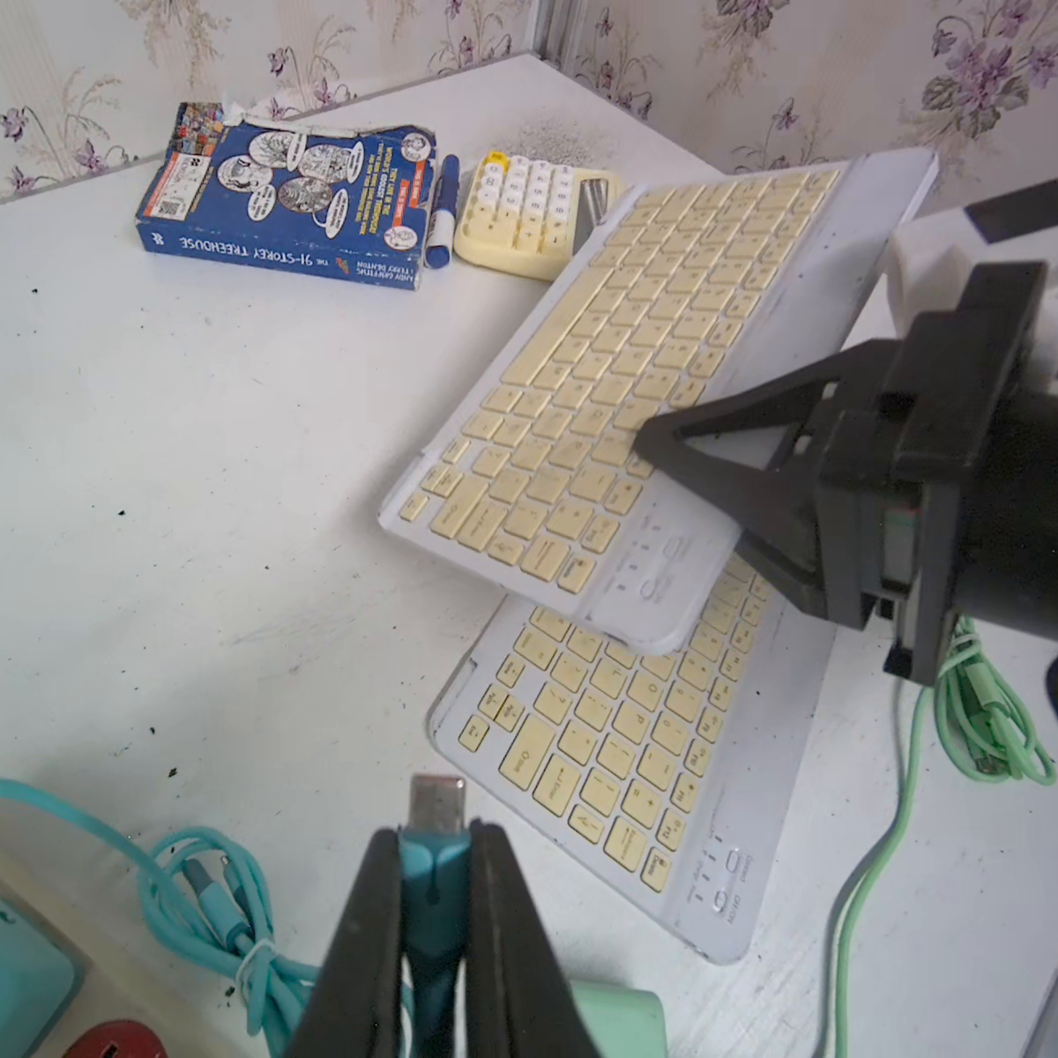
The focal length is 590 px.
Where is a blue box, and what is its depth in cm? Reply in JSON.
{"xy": [284, 196], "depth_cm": 42.7}
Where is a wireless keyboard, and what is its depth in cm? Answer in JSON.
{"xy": [712, 288], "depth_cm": 27.1}
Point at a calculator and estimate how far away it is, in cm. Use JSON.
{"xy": [536, 207], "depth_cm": 45.0}
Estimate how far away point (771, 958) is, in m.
0.234
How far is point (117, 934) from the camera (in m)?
0.220
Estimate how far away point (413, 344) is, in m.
0.395
